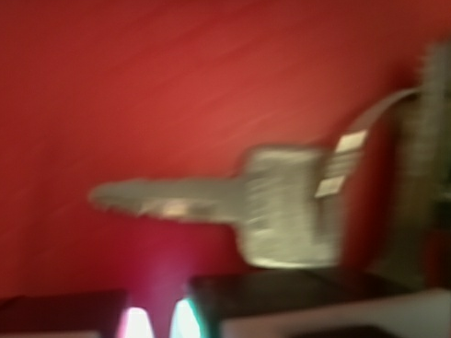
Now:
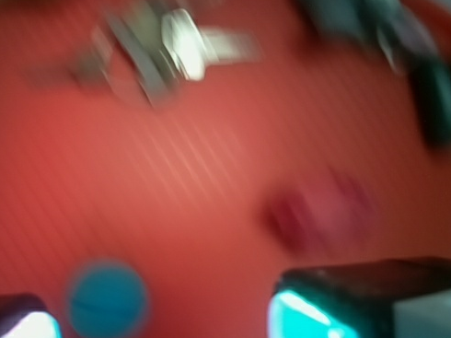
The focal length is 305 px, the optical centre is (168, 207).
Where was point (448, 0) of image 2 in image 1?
out of view
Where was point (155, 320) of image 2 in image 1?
out of view
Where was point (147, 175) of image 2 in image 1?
out of view
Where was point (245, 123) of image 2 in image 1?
out of view
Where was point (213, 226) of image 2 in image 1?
out of view
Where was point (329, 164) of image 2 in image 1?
out of view
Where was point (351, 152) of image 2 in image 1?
out of view
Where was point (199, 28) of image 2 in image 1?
out of view
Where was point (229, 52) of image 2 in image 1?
out of view
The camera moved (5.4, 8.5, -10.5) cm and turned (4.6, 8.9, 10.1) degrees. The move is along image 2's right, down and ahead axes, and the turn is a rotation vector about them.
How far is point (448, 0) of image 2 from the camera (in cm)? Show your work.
Same point in image 1: out of view, so can't triangulate
Depth by eye ≈ 19.7 cm
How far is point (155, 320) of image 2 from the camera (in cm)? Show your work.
Same point in image 1: out of view, so can't triangulate
Depth by eye ≈ 17.5 cm
